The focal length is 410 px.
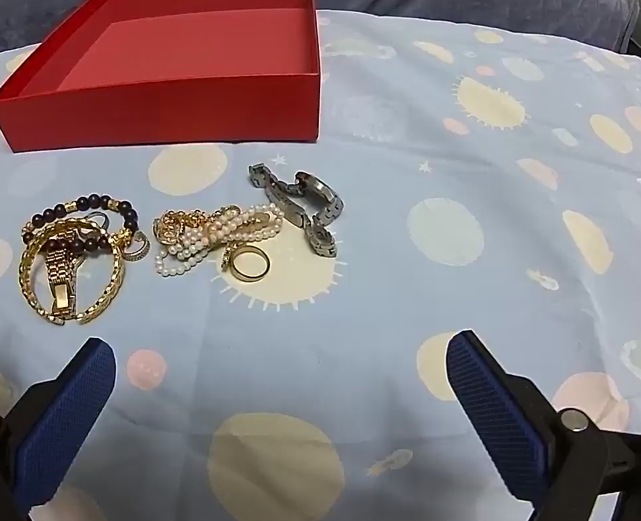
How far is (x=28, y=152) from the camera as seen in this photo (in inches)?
9.54

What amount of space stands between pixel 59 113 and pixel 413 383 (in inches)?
10.50

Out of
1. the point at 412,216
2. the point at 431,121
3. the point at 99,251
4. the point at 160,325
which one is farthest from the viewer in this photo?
the point at 431,121

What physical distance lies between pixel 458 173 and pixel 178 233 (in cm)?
17.6

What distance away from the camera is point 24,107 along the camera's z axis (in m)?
0.209

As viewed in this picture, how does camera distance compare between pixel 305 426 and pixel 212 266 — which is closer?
pixel 305 426

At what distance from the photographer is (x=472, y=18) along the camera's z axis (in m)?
0.754

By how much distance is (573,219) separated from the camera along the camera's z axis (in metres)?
0.233

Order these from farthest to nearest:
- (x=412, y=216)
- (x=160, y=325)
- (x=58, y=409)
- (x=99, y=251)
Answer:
(x=412, y=216) > (x=99, y=251) > (x=160, y=325) > (x=58, y=409)

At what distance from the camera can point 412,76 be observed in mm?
306

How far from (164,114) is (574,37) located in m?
1.042

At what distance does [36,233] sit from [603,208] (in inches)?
14.96

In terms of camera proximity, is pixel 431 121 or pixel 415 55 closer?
pixel 431 121

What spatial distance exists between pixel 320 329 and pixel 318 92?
135mm

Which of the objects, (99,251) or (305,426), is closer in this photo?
(305,426)

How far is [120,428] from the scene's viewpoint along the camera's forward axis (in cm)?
14.9

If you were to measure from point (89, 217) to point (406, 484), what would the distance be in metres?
0.219

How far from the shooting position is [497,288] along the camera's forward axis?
20.2 cm

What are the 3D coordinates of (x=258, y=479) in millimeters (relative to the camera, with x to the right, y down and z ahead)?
(-22, 88, 144)

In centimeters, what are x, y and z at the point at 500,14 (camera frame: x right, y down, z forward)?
(43.5, -54.9, 74.8)

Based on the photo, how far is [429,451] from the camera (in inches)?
6.06

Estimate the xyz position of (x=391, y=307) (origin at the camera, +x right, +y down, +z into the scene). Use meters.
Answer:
(0.034, 0.023, 0.194)

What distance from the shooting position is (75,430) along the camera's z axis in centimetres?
7.8
